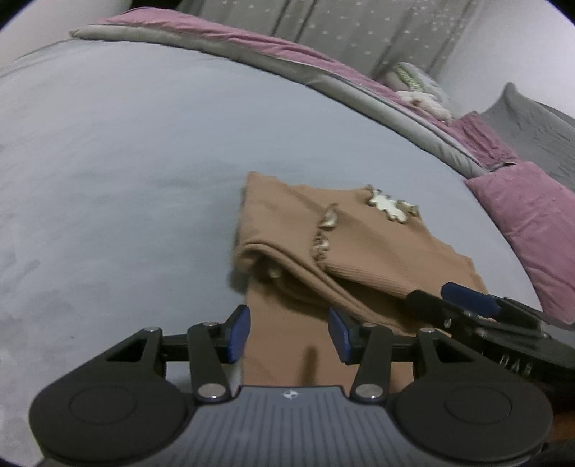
Depth to the point at pixel <417, 86>, please. Give it in centimeters. No need to be exact.
=> 148 centimeters
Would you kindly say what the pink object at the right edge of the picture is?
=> It is a pink pillow.
So how far away from us is the grey bed sheet at pixel <126, 162> in this picture, in centimeters? No need to be exact.
=> 25 centimeters
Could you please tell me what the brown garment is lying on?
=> The brown garment is lying on a grey sheet.
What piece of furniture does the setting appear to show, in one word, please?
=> Bed
The point at pixel <417, 86> from the white scalloped collar at pixel <390, 207>, distance, in centimeters? No need to be exact.
=> 171 centimeters
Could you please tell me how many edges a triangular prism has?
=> Nine edges
